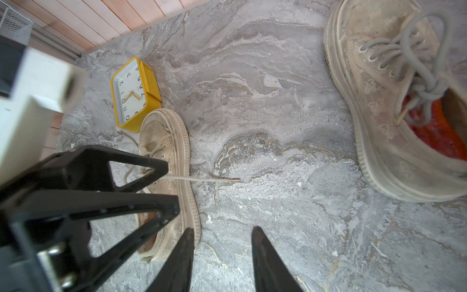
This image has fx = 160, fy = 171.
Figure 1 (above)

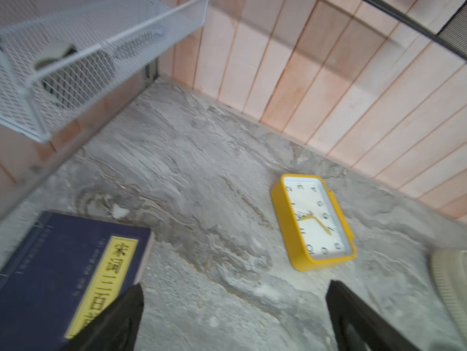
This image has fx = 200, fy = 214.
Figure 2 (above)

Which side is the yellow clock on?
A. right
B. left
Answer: A
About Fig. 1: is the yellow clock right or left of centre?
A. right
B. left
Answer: B
